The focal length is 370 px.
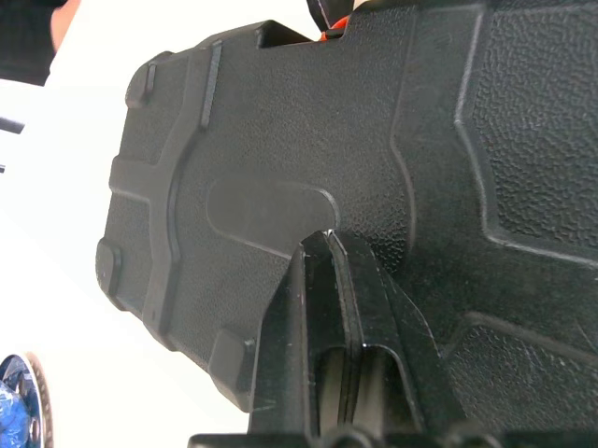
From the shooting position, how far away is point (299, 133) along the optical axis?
11.9cm

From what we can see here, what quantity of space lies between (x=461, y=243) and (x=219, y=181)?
0.093 m

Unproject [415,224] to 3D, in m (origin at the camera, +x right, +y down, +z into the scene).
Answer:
(0.029, 0.000, 0.091)

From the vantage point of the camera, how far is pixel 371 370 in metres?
0.060

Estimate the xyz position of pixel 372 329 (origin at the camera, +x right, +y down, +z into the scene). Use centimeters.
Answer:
(1.2, 1.8, 6.3)

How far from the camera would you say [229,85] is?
0.474 ft

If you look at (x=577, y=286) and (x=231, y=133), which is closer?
(x=577, y=286)

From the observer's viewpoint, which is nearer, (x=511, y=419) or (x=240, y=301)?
(x=511, y=419)

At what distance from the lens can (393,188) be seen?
0.317ft

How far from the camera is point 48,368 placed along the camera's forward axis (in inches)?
11.49

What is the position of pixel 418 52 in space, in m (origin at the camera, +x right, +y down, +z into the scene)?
(0.030, -0.045, 0.094)

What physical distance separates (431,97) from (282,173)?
5.1 centimetres

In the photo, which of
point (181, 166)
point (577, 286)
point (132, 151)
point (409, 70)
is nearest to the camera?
point (577, 286)

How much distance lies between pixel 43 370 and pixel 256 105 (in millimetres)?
300

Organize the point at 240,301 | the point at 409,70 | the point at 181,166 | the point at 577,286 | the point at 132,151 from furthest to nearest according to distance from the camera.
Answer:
the point at 132,151
the point at 181,166
the point at 240,301
the point at 409,70
the point at 577,286

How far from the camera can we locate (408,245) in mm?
92

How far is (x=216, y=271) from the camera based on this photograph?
0.463 feet

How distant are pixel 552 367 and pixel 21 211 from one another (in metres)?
0.441

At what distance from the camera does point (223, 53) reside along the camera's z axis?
148mm

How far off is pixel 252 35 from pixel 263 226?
0.073m

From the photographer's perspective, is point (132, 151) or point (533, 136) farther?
point (132, 151)

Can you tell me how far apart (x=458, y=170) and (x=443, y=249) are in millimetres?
19

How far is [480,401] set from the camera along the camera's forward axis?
0.269 feet
